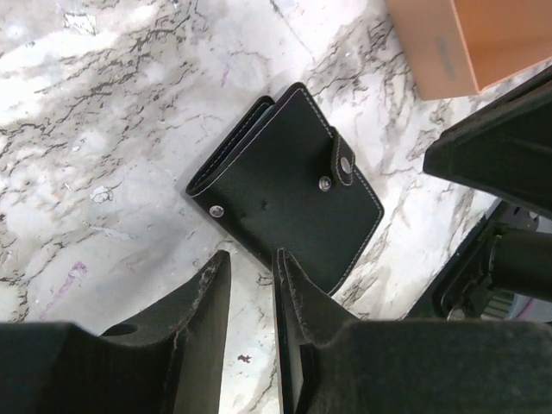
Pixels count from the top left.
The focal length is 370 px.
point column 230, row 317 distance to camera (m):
0.205
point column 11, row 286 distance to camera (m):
0.142
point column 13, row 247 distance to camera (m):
0.141
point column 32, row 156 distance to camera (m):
0.142
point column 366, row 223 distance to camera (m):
0.232
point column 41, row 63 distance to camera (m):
0.141
